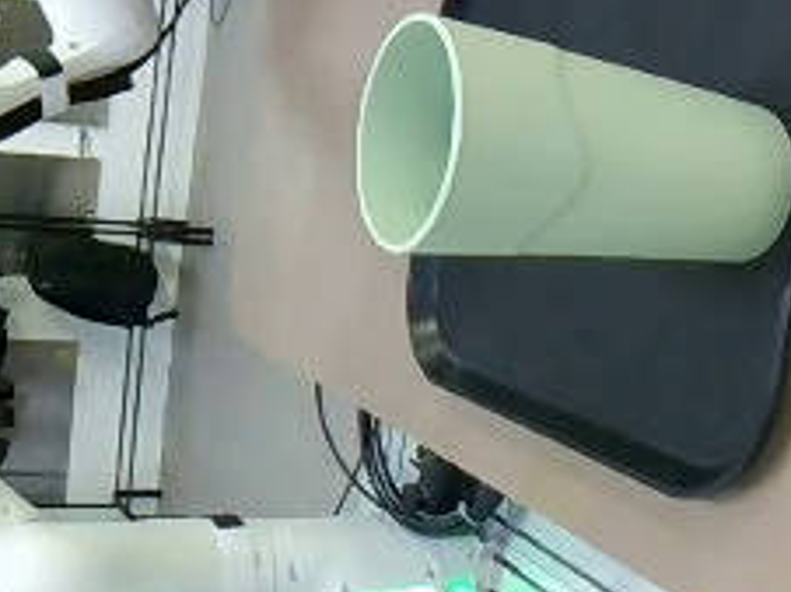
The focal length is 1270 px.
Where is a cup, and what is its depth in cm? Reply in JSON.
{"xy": [502, 148], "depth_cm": 41.5}
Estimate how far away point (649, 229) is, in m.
0.46
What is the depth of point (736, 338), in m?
0.51
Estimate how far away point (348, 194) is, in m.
0.92
